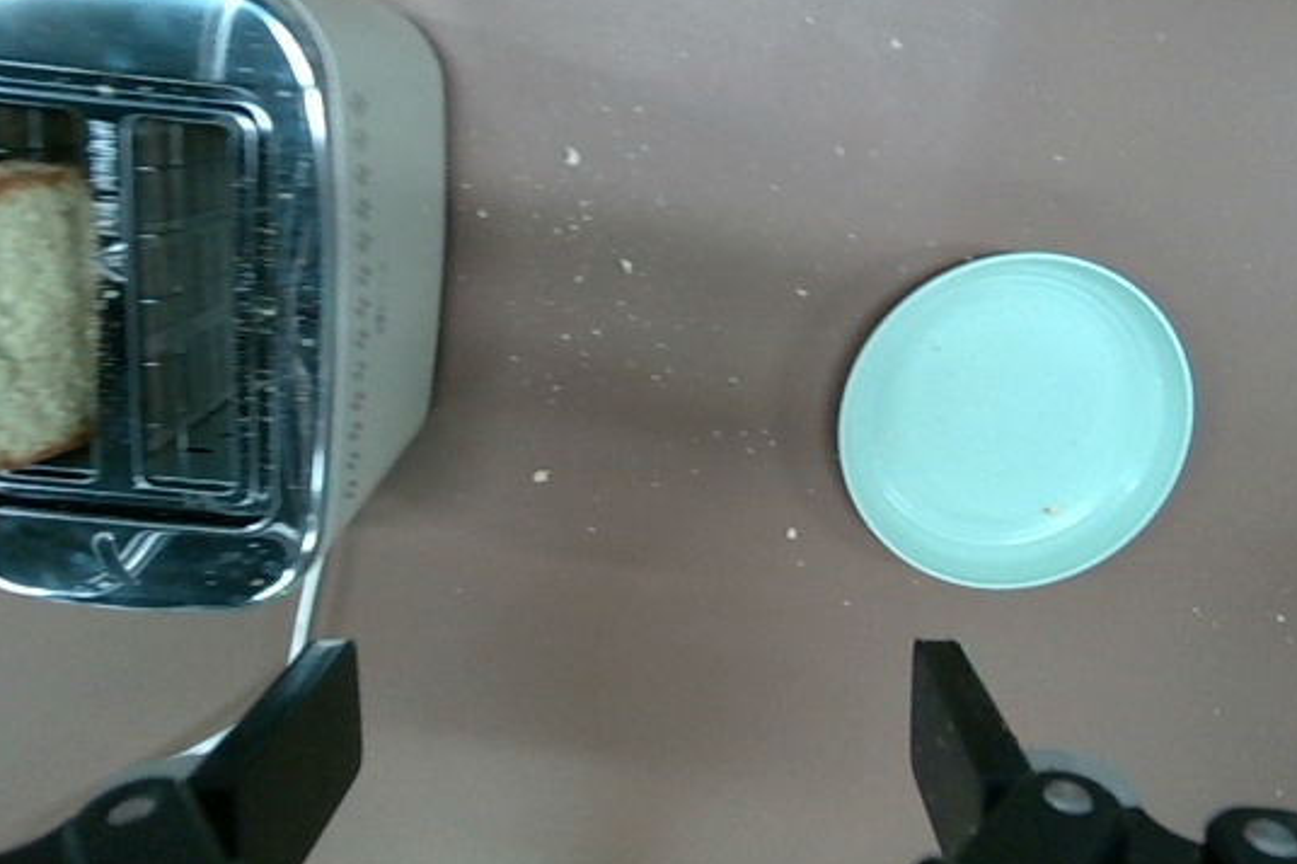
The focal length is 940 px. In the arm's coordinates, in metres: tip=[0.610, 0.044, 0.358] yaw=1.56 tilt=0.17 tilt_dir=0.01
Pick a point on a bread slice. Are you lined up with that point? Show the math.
Bread slice: at (3, 235)
Where the gripper would land: (675, 251)
Gap right in the picture ≈ -0.222 m
Gap up in the picture ≈ 0.051 m
Picture right, in the arm's axes = (cos(yaw), sin(yaw)) = (cos(1.56), sin(1.56)) = (0.011, 1.000)
Picture up, in the arm's axes = (-sin(yaw), cos(yaw)) = (-1.000, 0.011)
Move = gap right × picture right + gap up × picture up = -0.222 × (0.011, 1.000) + 0.051 × (-1.000, 0.011) = (-0.053, -0.221) m
Goal = tip + move = (0.610, 0.044) + (-0.053, -0.221) = (0.557, -0.177) m
Distance to move = √((-0.053)² + (-0.221)²) = 0.227 m
Lined up (within 0.02 m)? 0.227 ≥ 0.02, so no
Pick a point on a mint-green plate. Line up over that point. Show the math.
Mint-green plate: at (1019, 402)
Where the gripper would land: (675, 251)
Gap right in the picture ≈ 0.194 m
Gap up in the picture ≈ -0.091 m
Picture right, in the arm's axes = (cos(yaw), sin(yaw)) = (cos(1.56), sin(1.56)) = (0.011, 1.000)
Picture up, in the arm's axes = (-sin(yaw), cos(yaw)) = (-1.000, 0.011)
Move = gap right × picture right + gap up × picture up = 0.194 × (0.011, 1.000) + (-0.091) × (-1.000, 0.011) = (0.093, 0.193) m
Goal = tip + move = (0.610, 0.044) + (0.093, 0.193) = (0.703, 0.237) m
Distance to move = √(0.093² + 0.193²) = 0.214 m
Already lined up (within 0.02 m)? 0.214 ≥ 0.02, so no
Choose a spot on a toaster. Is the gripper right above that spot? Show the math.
Toaster: at (250, 124)
Where the gripper would land: (675, 251)
Gap right in the picture ≈ -0.139 m
Gap up in the picture ≈ 0.085 m
Picture right, in the arm's axes = (cos(yaw), sin(yaw)) = (cos(1.56), sin(1.56)) = (0.011, 1.000)
Picture up, in the arm's axes = (-sin(yaw), cos(yaw)) = (-1.000, 0.011)
Move = gap right × picture right + gap up × picture up = -0.139 × (0.011, 1.000) + 0.085 × (-1.000, 0.011) = (-0.087, -0.138) m
Goal = tip + move = (0.610, 0.044) + (-0.087, -0.138) = (0.523, -0.094) m
Distance to move = √((-0.087)² + (-0.138)²) = 0.163 m
Lined up (within 0.02 m)? 0.163 ≥ 0.02, so no
